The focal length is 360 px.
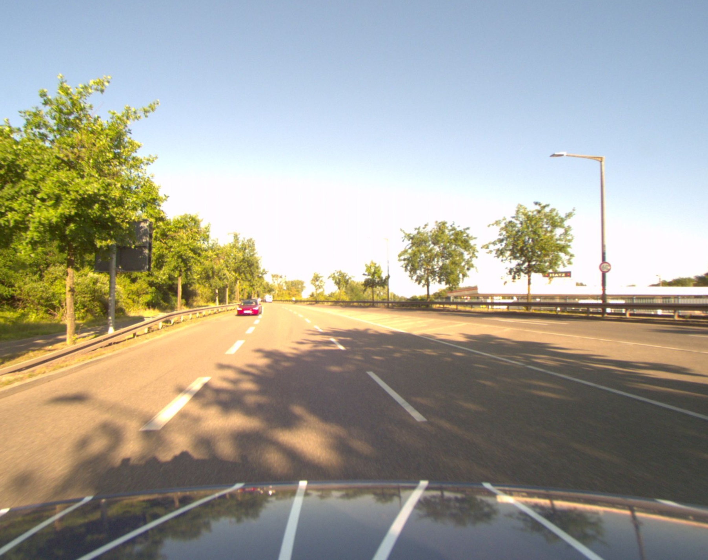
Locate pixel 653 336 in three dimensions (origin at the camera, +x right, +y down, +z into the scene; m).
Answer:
(9.95, 1.97, 13.60)

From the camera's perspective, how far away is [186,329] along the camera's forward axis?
17.2 m

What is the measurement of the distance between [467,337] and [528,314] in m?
12.4

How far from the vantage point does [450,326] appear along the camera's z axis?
58.8ft

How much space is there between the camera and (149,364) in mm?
8786

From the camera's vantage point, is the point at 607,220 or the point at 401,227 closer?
the point at 607,220

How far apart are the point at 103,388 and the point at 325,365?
4797 mm

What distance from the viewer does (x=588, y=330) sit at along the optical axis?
15.4 m

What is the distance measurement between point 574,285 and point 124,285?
48718 mm

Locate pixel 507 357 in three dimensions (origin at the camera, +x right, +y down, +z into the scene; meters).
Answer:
(3.73, 1.96, 9.45)

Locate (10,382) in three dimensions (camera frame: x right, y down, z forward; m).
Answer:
(-6.67, 1.96, 5.93)

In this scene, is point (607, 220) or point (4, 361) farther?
point (607, 220)

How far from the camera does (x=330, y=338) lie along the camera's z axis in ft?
45.6

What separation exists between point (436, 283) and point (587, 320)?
64.6 feet

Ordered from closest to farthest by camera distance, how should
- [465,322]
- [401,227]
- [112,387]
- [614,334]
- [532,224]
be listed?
[112,387], [614,334], [465,322], [532,224], [401,227]

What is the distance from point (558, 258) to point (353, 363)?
1897cm

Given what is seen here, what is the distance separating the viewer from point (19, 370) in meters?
6.23

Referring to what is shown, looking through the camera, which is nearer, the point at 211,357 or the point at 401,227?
the point at 211,357

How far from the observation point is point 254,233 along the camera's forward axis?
37.6 meters

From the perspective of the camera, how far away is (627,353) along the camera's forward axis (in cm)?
1009

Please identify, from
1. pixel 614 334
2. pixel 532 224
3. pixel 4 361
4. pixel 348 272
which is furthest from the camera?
pixel 348 272

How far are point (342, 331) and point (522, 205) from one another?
58.7 ft

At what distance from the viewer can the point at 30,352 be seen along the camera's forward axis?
9.31 metres
